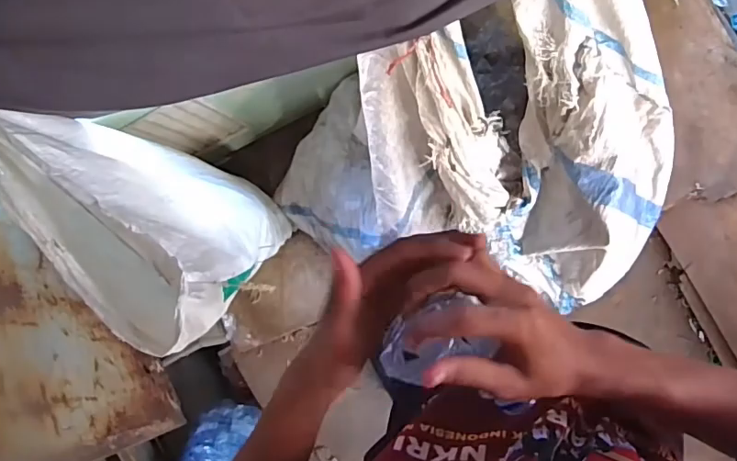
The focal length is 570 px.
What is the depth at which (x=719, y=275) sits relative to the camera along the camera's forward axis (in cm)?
129.7

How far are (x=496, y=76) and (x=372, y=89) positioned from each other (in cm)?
45.7

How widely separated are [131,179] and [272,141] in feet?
2.42

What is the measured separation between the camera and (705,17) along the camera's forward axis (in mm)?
1321

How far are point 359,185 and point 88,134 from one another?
2.041 feet

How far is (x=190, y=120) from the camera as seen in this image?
121.1cm

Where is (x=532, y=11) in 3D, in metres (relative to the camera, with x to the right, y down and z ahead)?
(0.274, -0.367, 0.872)

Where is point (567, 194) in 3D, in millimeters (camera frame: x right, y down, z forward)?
(404, -69, 1101)

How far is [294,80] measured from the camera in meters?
1.32

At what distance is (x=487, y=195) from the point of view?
1.03m

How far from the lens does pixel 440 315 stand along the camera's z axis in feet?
1.05

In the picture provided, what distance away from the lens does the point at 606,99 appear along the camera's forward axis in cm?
93.9

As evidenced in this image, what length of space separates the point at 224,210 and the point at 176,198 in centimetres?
12.5

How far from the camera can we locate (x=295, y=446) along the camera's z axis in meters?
0.39

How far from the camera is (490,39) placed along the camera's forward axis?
1205 millimetres

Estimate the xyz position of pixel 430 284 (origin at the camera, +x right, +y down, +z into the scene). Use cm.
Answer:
(3.9, 3.4, 35.8)
